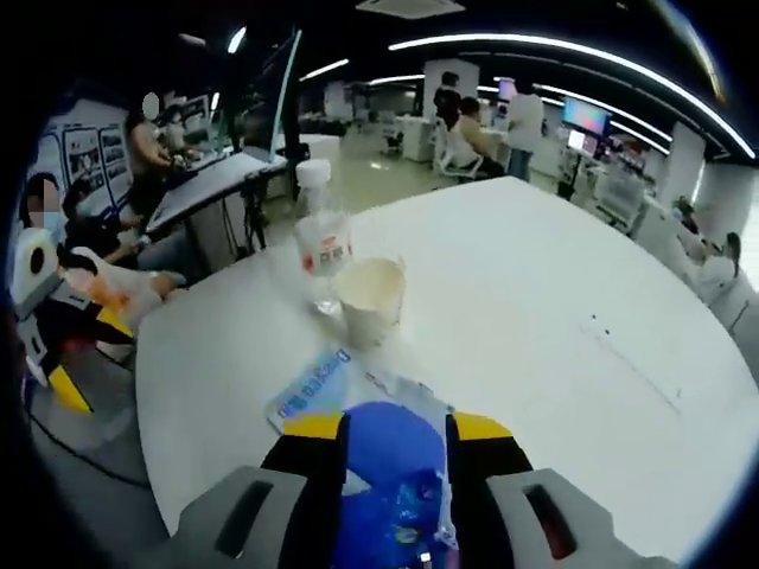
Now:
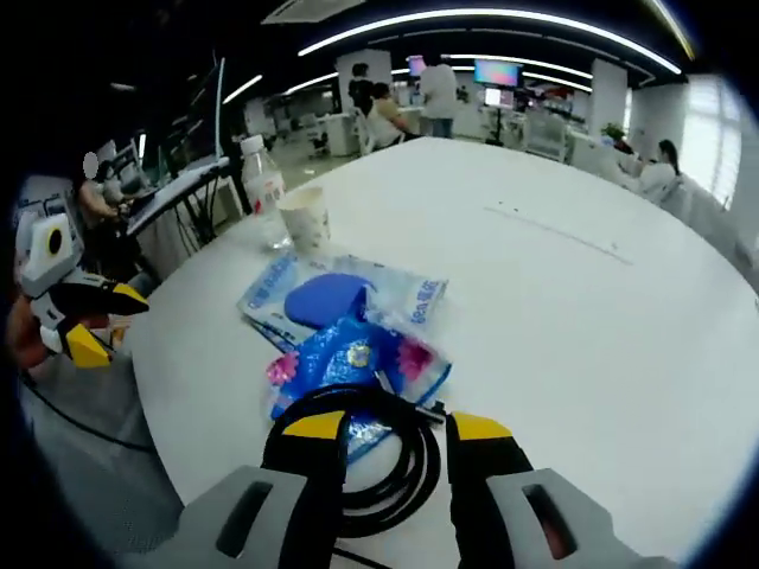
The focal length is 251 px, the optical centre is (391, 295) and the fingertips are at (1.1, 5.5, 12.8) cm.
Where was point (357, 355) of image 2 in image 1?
[407, 535]
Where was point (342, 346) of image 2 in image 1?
[392, 522]
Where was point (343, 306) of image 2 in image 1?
[403, 466]
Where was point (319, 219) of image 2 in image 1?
[390, 321]
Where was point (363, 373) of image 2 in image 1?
[407, 550]
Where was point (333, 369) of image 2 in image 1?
[378, 542]
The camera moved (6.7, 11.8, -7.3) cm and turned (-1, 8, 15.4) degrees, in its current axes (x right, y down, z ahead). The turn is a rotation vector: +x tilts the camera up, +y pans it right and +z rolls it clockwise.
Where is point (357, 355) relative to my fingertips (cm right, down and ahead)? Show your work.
Same point in image 1: (407, 535)
Lens distortion: too large to triangulate
Depth ≈ 19.8 cm
Right of the camera = (x − centre x) × depth / focal length = (357 − 391) × 19.8 / 251 = -2.7 cm
Down from the camera = (y − centre y) × depth / focal length = (355 − 295) × 19.8 / 251 = 4.7 cm
From the fingertips = (right, down, depth) − fingertips = (-2.7, 4.7, 19.8) − (1.1, 5.5, 12.8) = (-3.8, -0.8, 7.0) cm
Between the fingers? no
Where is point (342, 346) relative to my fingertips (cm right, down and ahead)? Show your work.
Same point in image 1: (392, 522)
Lens distortion: too large to triangulate
Depth ≈ 20.7 cm
Right of the camera ≈ -4.2 cm
Down from the camera ≈ 4.4 cm
From the fingertips = (right, down, depth) − fingertips = (-4.2, 4.4, 20.7) − (1.1, 5.5, 12.8) = (-5.3, -1.1, 7.9) cm
Between the fingers? no
